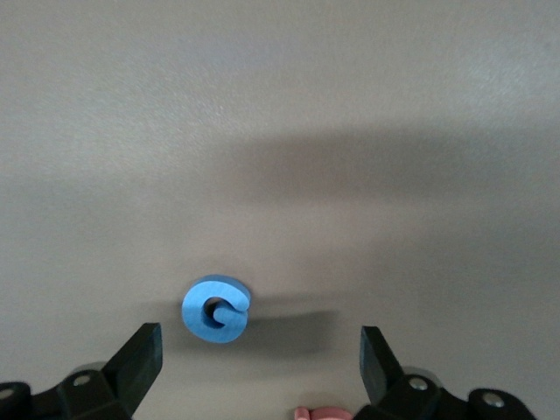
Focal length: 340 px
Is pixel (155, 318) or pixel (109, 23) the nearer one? pixel (109, 23)
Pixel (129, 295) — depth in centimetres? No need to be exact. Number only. 17
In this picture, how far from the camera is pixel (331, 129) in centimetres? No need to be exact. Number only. 15
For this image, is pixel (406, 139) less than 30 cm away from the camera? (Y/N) Y
